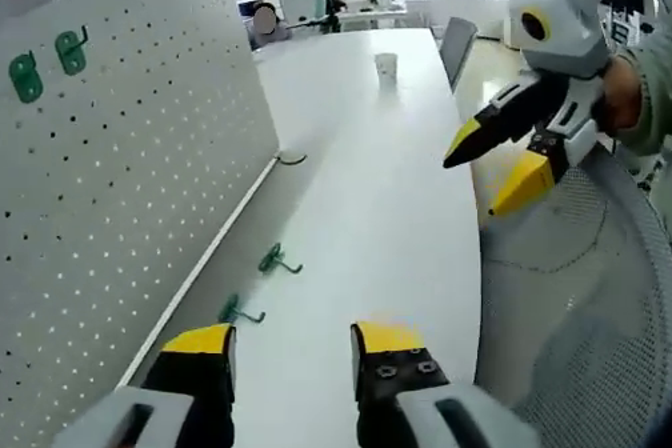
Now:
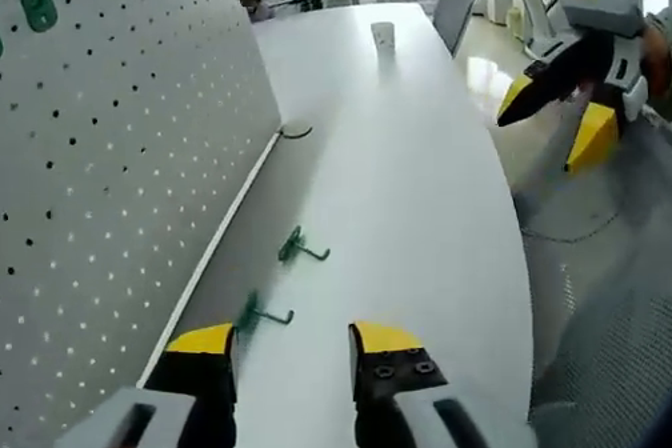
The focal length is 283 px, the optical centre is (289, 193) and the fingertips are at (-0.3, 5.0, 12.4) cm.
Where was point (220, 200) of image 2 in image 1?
[216, 217]
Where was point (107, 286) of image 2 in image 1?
[103, 295]
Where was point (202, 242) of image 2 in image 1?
[194, 253]
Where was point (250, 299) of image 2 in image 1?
[229, 302]
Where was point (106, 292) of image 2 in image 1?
[101, 300]
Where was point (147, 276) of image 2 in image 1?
[137, 289]
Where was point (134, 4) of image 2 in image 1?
[148, 47]
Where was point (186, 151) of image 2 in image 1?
[187, 173]
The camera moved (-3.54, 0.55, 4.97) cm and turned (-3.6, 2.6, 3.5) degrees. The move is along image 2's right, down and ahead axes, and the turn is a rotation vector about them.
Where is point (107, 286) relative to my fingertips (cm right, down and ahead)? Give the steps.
Same point in image 1: (103, 295)
Lens distortion: too large to triangulate
Depth by eye: about 19.1 cm
Right of the camera: about -15.2 cm
Down from the camera: about 7.7 cm
From the fingertips = (right, down, depth) - fingertips = (-15.2, 7.7, 19.1) - (-0.3, 5.0, 12.4) = (-14.9, 2.7, 6.7) cm
Between the fingers? no
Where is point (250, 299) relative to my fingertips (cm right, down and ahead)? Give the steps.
Same point in image 1: (229, 302)
Lens distortion: small
With the camera's turn undone = (229, 302) rotated by (3.6, -2.6, -3.5) degrees = (223, 287)
Parallax in x = 223 - 250 = -27 px
Pixels from centre = 223 - 289 = -66 px
Depth = (focal length * move right - pixels from centre * move ahead) / parallax = (283 * (-3.54) - (-66) * 4.97) / (-27) = (-1001.82 - (-328.02)) / (-27) = -673.8 / (-27) = 25.0 cm
Right of the camera: about -3.6 cm
Down from the camera: about 9.9 cm
From the fingertips = (right, down, depth) - fingertips = (-3.6, 9.9, 25.0) - (-0.3, 5.0, 12.4) = (-3.3, 4.9, 12.6) cm
Between the fingers? no
